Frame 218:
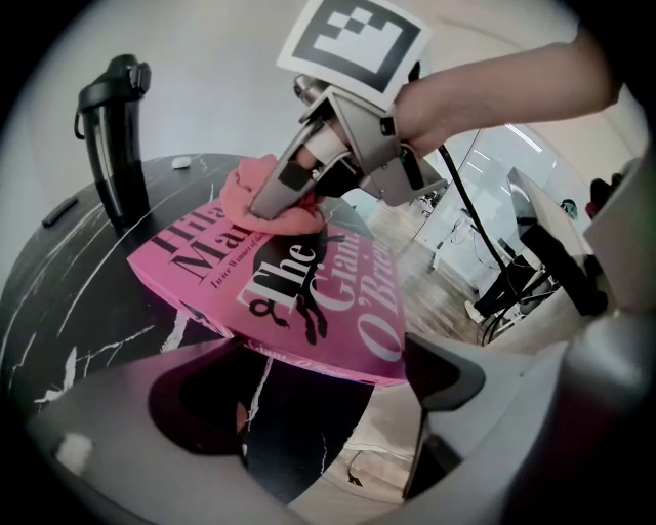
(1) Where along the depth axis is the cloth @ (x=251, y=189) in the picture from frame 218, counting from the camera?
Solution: 132 mm or so.
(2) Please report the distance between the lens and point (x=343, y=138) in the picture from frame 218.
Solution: Estimated at 100 mm.
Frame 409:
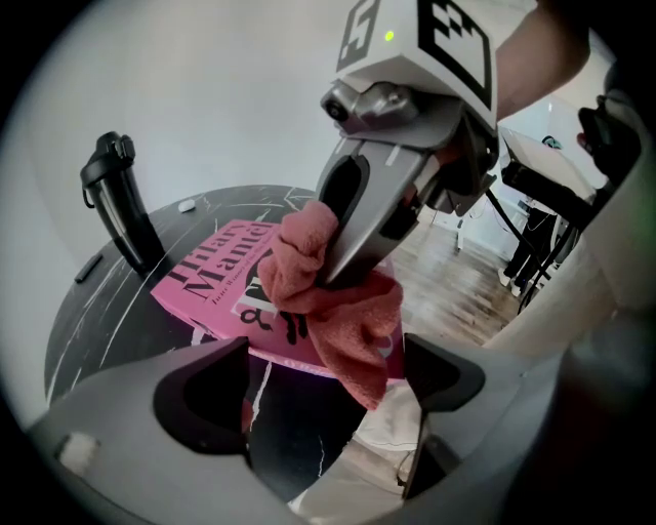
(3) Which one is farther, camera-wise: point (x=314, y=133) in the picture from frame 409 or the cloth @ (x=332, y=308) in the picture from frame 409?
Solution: It would be point (x=314, y=133) in the picture from frame 409.
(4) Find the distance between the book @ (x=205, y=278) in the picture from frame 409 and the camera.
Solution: It's roughly 127 mm from the lens.
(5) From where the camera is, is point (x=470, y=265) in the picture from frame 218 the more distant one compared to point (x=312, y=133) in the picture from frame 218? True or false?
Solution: true
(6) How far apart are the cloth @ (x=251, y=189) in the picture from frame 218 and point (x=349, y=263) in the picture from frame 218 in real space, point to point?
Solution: Close to 120 mm.
